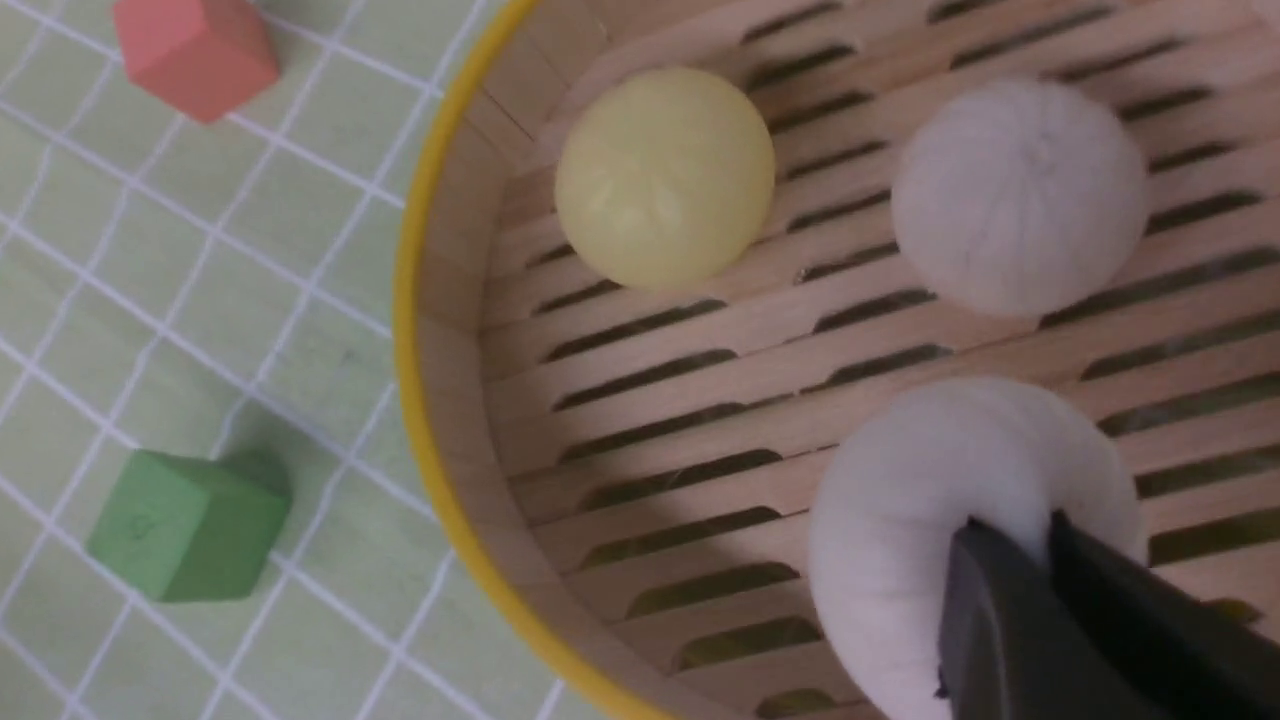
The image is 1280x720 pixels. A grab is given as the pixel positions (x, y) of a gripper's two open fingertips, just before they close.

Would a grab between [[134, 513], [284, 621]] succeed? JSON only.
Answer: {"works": true}

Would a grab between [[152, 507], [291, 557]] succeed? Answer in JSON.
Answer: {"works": true}

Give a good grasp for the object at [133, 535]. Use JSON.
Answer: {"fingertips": [[201, 628], [281, 454]]}

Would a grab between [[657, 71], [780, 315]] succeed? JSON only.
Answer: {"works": true}

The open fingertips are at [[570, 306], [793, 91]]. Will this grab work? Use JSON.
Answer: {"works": true}

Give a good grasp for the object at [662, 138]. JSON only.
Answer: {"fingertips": [[564, 291], [808, 112]]}

